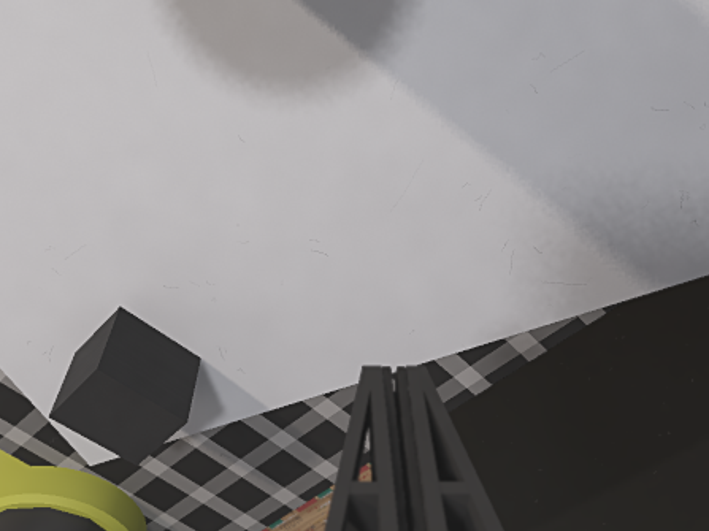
The block seen at (127, 387) is at a depth of 0.29 metres.
A string stretched from the point at (221, 232) to the block seen at (127, 387) would measure 0.07 metres.
Measured from the camera, the closer of the point at (486, 424) and the point at (340, 73) is the point at (340, 73).
The nearer to the camera, of the point at (289, 515) and the point at (221, 232), is the point at (221, 232).
The distance from the camera to the point at (108, 385) is 0.29 metres.
From the lens, the point at (365, 62) is about 0.26 metres away.
Measured point to point, the point at (108, 385) and the point at (289, 515) are 1.70 metres apart.
The distance from the camera to the point at (238, 359) is 0.34 metres.
